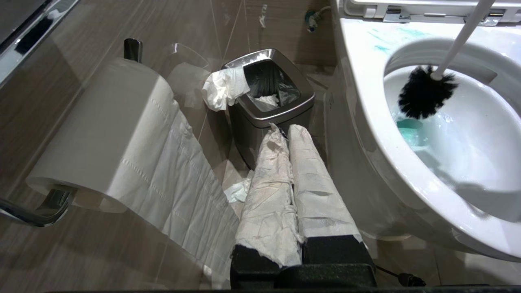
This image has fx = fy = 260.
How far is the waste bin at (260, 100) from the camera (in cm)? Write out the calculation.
True size ≈ 22.1 cm
Edge pixels: (230, 122), (301, 73)
Apparent size = √((301 - 230)² + (122 - 73)²) = 86 px
Distance from the camera = focal length × true size / apparent size = 260 × 22.1 / 86 = 66.8 cm
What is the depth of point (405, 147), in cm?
39.0
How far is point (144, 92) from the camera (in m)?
0.197
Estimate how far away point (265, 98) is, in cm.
79.1
